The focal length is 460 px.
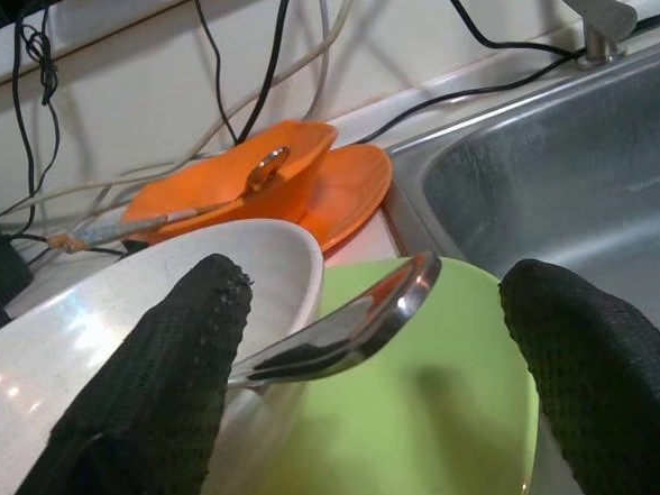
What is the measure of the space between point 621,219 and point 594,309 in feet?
1.518

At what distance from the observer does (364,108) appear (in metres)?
0.509

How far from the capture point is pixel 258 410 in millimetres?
98

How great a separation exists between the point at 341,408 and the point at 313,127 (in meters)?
0.278

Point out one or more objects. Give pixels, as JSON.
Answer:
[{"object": "shiny metal spoon", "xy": [347, 324]}]

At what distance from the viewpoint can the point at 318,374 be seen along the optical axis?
0.215 feet

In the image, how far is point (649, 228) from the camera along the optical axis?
45.3 centimetres

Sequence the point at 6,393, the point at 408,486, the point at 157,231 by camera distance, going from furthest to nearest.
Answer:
the point at 157,231
the point at 6,393
the point at 408,486

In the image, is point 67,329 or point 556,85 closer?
point 67,329

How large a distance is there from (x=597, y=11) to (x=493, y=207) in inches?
7.49

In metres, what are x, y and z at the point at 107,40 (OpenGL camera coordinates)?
(-0.230, 0.214, -0.470)

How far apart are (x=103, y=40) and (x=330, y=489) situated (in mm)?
496

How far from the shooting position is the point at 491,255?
0.434 metres

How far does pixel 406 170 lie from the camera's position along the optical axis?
1.280 ft

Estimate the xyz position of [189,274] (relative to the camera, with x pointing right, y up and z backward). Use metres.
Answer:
(-0.029, -0.006, -0.095)

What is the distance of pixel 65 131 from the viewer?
1.671 ft

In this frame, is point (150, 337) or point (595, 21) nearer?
point (150, 337)

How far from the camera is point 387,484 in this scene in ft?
0.453
